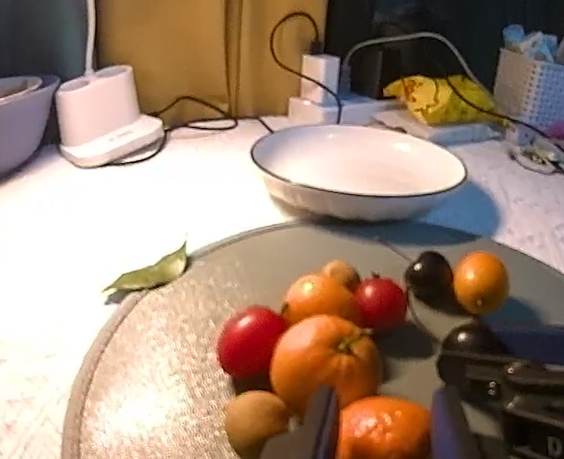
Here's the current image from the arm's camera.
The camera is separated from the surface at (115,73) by 45.1 cm.
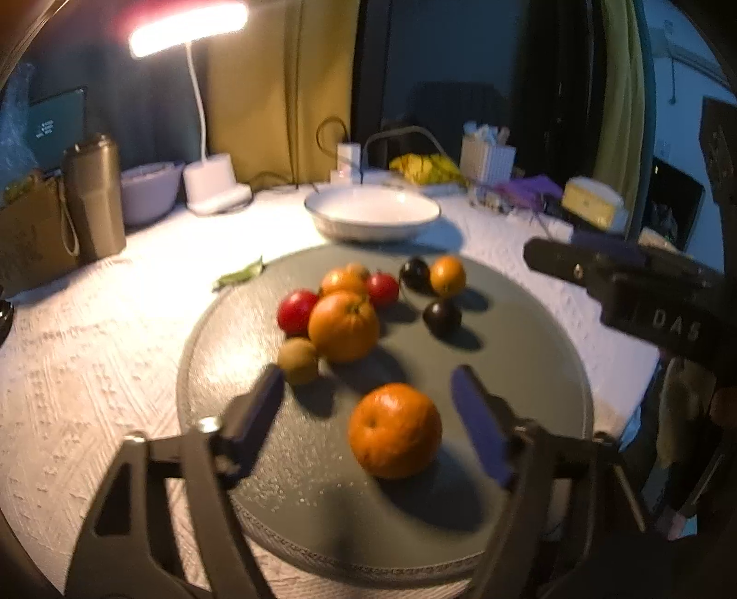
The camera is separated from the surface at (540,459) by 5.4 cm.
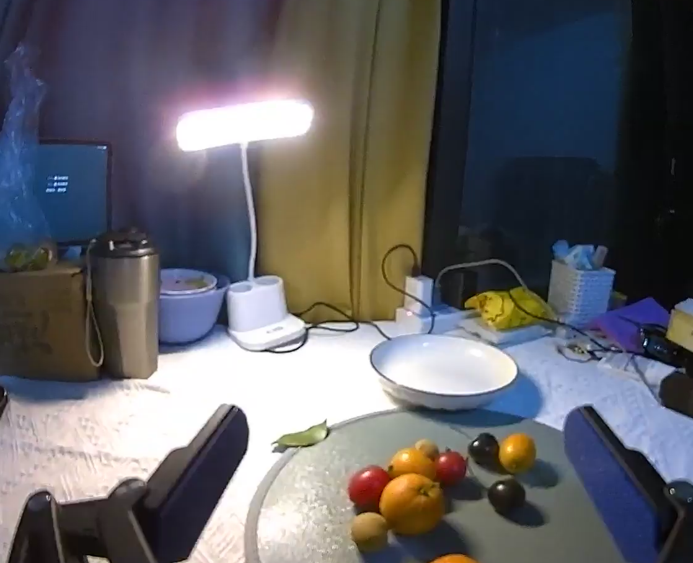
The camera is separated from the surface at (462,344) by 49.9 cm.
